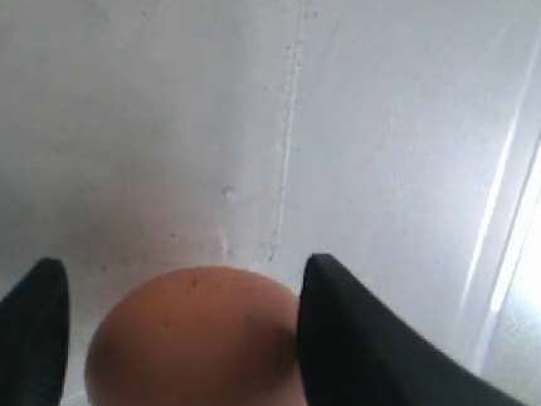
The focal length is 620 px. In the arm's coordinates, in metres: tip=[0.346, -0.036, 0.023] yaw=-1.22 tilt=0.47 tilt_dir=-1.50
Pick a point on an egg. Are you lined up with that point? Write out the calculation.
Egg: pixel (198, 377)
Spot straight below the gripper: (186, 302)
Gap right in the image ≈ -0.005 m
Gap up in the image ≈ -0.002 m
Image right, in the arm's axes = (cos(yaw), sin(yaw)) = (cos(-1.22), sin(-1.22)) = (0.344, -0.939)
Image up, in the arm's axes = (-sin(yaw), cos(yaw)) = (0.939, 0.344)
Move = gap right · image right + gap up · image up = -0.005 · (0.344, -0.939) + (-0.002) · (0.939, 0.344) = (-0.004, 0.004) m
Target = tip + move = (0.346, -0.036) + (-0.004, 0.004) = (0.342, -0.032) m
Distance to move = √((-0.004)² + 0.004²) = 0.006 m
Lined up (within 0.02 m)? 0.006 < 0.02, so yes
